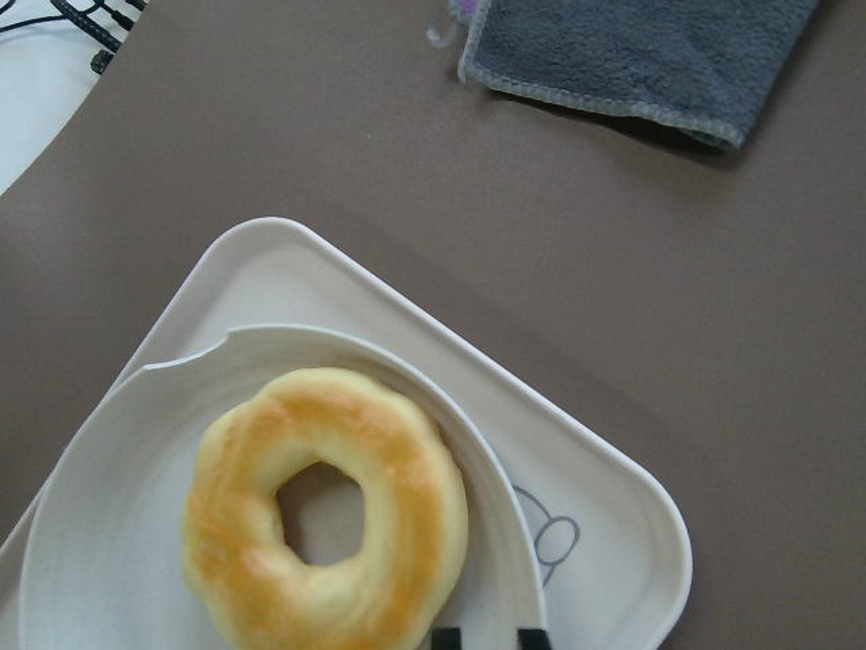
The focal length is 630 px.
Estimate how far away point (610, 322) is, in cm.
22.3
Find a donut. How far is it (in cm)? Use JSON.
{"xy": [376, 599], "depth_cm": 18.5}
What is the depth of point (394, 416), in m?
0.20
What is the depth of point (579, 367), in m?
0.22
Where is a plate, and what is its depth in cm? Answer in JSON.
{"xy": [103, 585], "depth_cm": 24.4}
